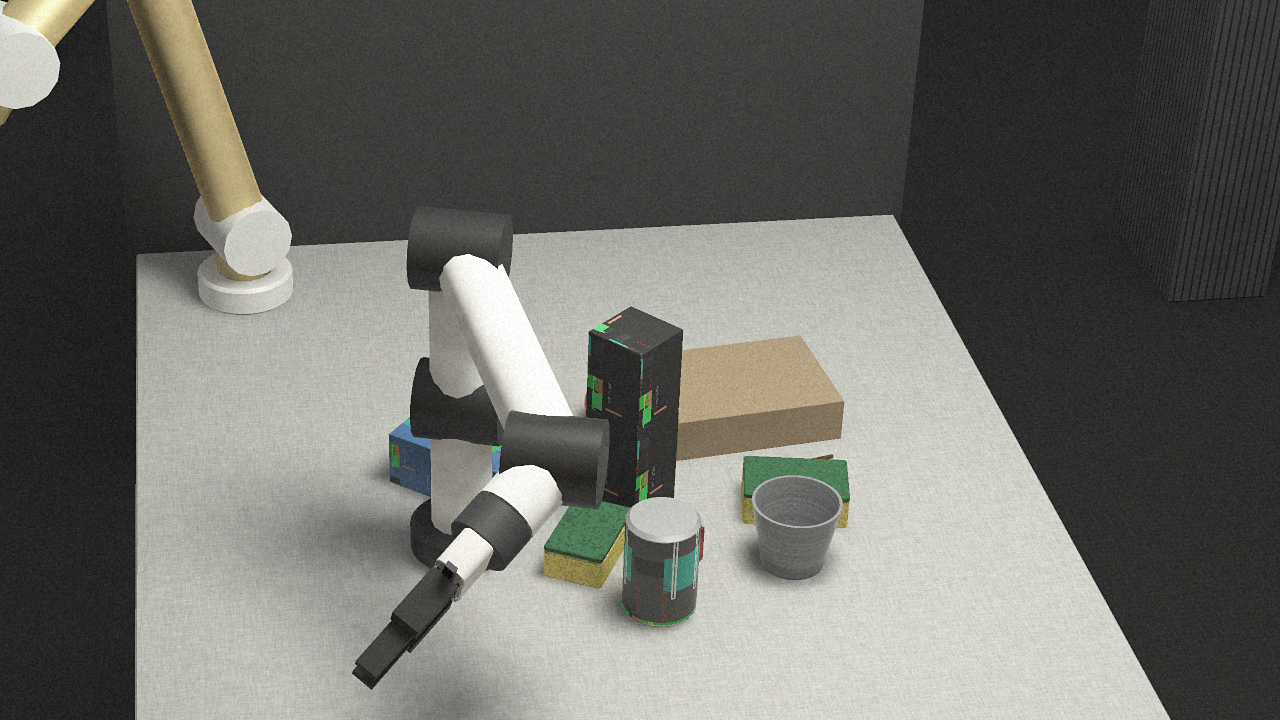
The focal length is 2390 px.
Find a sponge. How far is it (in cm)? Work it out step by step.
Location: (586, 544)
Edges: (552, 534), (623, 550)
Span in the image = sqrt((623 - 552)^2 + (550 - 534)^2) = 73 px
Real span ≈ 7.5 cm
Depth = focal length * real span / span in the image = 2390 * 7.5 / 73 = 245.5 cm
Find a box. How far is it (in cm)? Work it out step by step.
Location: (636, 402)
Edges: (586, 405), (678, 408)
Span in the image = sqrt((678 - 586)^2 + (408 - 405)^2) = 92 px
Real span ≈ 9.5 cm
Depth = focal length * real span / span in the image = 2390 * 9.5 / 92 = 246.8 cm
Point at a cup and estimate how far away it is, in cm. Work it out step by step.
Location: (795, 524)
Edges: (773, 574), (805, 477)
Span in the image = sqrt((805 - 773)^2 + (574 - 477)^2) = 102 px
Real span ≈ 10.7 cm
Depth = focal length * real span / span in the image = 2390 * 10.7 / 102 = 250.7 cm
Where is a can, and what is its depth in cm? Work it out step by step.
Location: (661, 561)
Edges: (658, 626), (664, 497)
Span in the image = sqrt((664 - 658)^2 + (626 - 497)^2) = 129 px
Real span ≈ 12.7 cm
Depth = focal length * real span / span in the image = 2390 * 12.7 / 129 = 235.3 cm
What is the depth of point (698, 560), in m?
2.336
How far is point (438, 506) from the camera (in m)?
2.398
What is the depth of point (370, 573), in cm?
240.5
